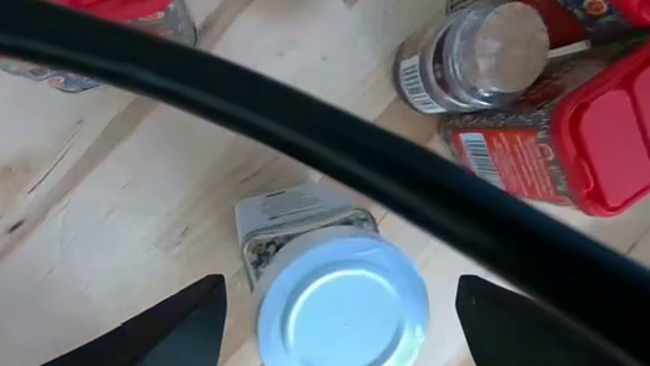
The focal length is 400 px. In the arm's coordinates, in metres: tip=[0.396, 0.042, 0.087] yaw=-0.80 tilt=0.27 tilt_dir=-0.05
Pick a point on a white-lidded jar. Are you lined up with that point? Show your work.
White-lidded jar: at (339, 287)
Going straight down, the gripper lands at: (342, 291)
Gap right in the picture ~ -0.004 m
Gap up in the picture ~ 0.006 m
Picture right, in the arm's axes = (cos(yaw), sin(yaw)) = (cos(-0.80), sin(-0.80)) = (0.697, -0.717)
Picture up, in the arm's axes = (-sin(yaw), cos(yaw)) = (0.717, 0.697)
Move = gap right * picture right + gap up * picture up = -0.004 * (0.697, -0.717) + 0.006 * (0.717, 0.697) = (0.002, 0.007) m
New position = tip + move = (0.396, 0.042) + (0.002, 0.007) = (0.398, 0.049) m
Distance to move = sqrt(0.002**2 + 0.007**2) = 0.007 m
Lined up (within 0.02 m)? 0.007 < 0.02, so yes
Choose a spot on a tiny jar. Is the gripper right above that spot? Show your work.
Tiny jar: at (470, 61)
Going straight down, the gripper lands at: (342, 291)
Gap right in the picture ~ 0.058 m
Gap up in the picture ~ 0.070 m
Picture right, in the arm's axes = (cos(yaw), sin(yaw)) = (cos(-0.80), sin(-0.80)) = (0.697, -0.717)
Picture up, in the arm's axes = (-sin(yaw), cos(yaw)) = (0.717, 0.697)
Move = gap right * picture right + gap up * picture up = 0.058 * (0.697, -0.717) + 0.070 * (0.717, 0.697) = (0.091, 0.007) m
New position = tip + move = (0.396, 0.042) + (0.091, 0.007) = (0.487, 0.049) m
Distance to move = sqrt(0.091**2 + 0.007**2) = 0.091 m
Lined up (within 0.02 m)? 0.091 >= 0.02, so no
